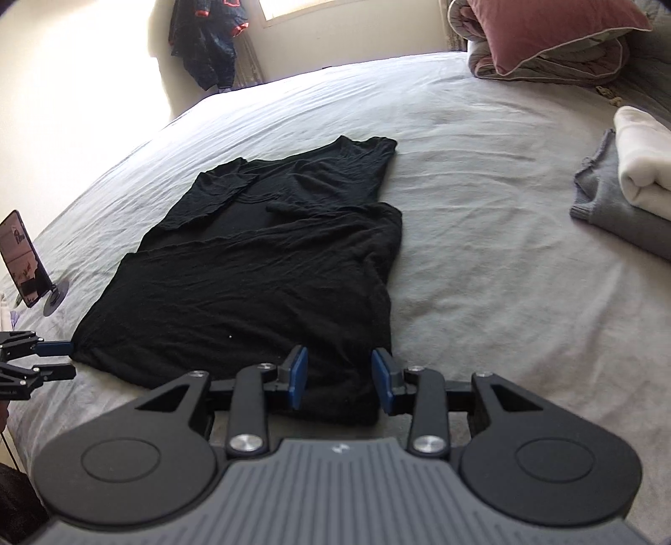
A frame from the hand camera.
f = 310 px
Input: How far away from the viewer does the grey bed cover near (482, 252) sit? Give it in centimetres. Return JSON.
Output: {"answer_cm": 23.0}
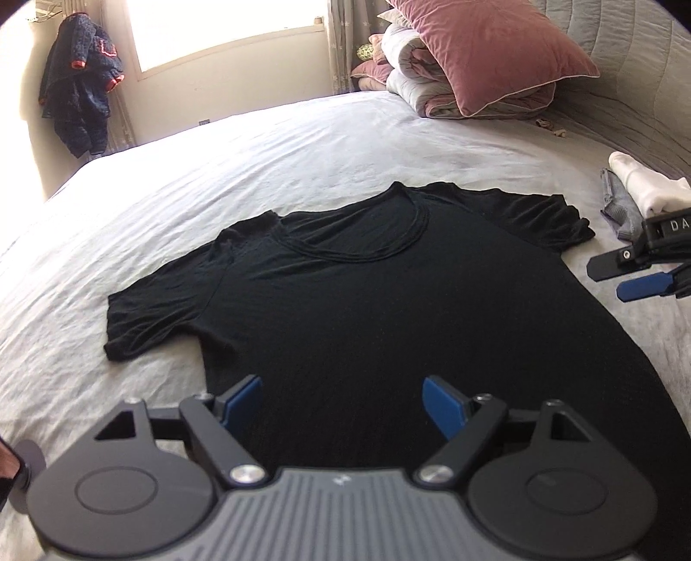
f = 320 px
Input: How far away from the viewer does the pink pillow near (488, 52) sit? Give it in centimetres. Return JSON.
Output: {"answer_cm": 52.9}
